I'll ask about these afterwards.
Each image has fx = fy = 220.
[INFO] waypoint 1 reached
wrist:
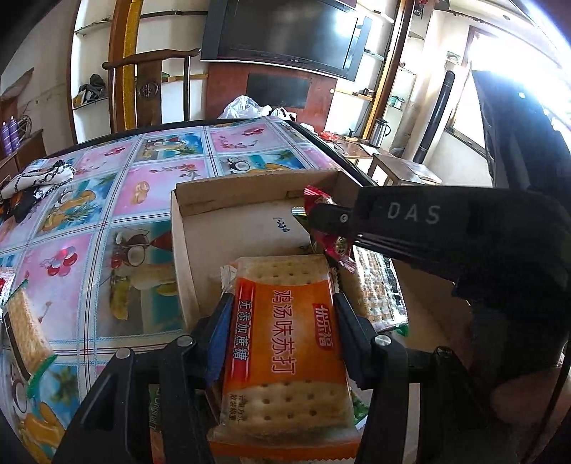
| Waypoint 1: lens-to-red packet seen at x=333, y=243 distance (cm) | 13.9 |
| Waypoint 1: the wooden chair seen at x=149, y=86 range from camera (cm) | 65.5 |
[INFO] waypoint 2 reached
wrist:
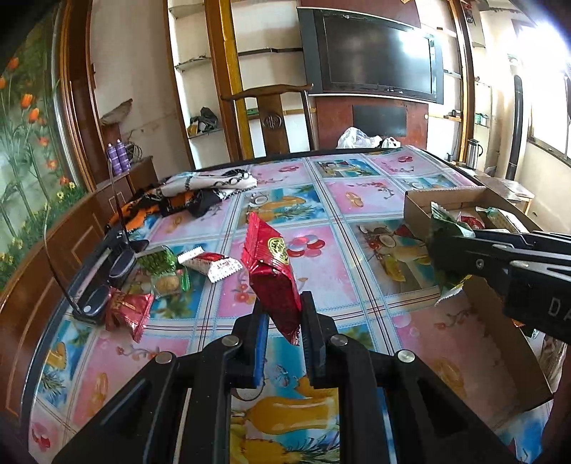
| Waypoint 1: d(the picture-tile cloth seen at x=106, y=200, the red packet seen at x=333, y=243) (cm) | 28.3 |
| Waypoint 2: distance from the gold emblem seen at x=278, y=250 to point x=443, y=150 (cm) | 241.8 |
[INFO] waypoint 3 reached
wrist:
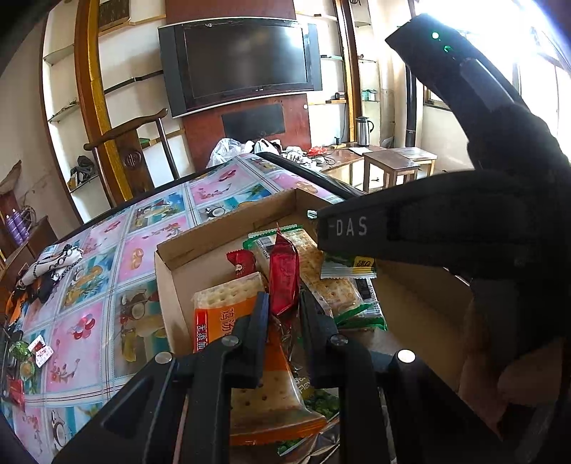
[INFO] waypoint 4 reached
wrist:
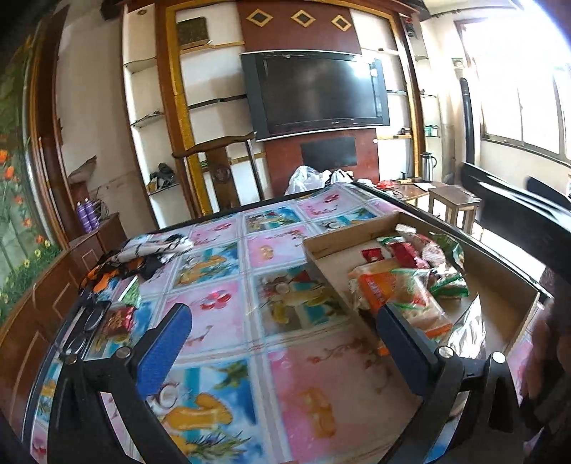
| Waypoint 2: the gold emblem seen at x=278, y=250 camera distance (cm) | 9.2 |
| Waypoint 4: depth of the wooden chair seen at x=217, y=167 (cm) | 109.6 |
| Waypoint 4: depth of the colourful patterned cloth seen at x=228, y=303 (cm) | 29.2 |
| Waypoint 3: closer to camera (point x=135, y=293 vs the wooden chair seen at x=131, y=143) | point x=135, y=293 |
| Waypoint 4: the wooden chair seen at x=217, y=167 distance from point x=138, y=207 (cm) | 87.9 |
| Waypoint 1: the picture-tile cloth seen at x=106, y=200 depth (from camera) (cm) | 21.6 |
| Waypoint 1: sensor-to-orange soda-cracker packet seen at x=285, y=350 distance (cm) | 9.2 |
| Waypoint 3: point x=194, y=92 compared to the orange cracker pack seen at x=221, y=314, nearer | orange cracker pack seen at x=221, y=314 |
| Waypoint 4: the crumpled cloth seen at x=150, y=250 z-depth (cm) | 41.5 |
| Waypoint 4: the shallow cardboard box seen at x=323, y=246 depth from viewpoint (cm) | 34.6 |
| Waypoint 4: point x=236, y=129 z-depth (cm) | 144.6 |
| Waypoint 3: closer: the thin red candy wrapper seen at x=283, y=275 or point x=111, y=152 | thin red candy wrapper seen at x=283, y=275 |
